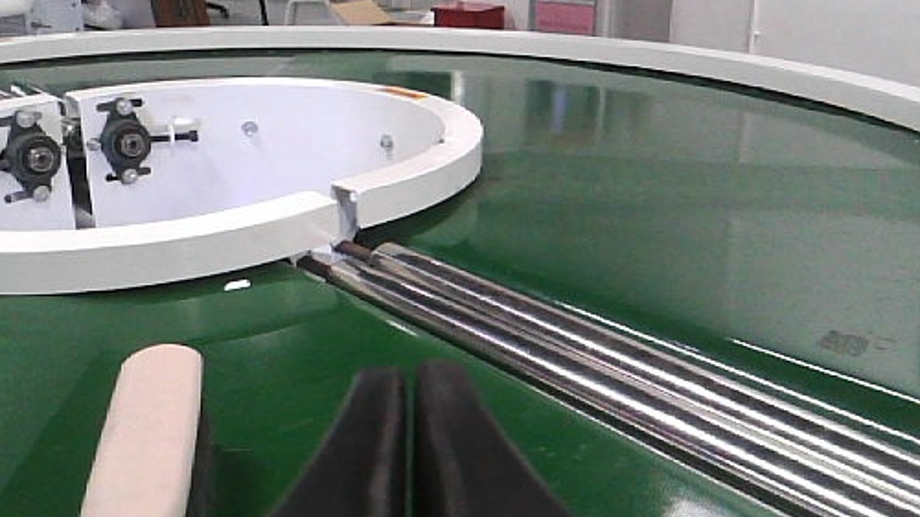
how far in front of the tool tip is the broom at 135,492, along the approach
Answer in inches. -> 6.5 in
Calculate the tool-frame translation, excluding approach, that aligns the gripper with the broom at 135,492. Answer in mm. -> left 93 mm; down 140 mm
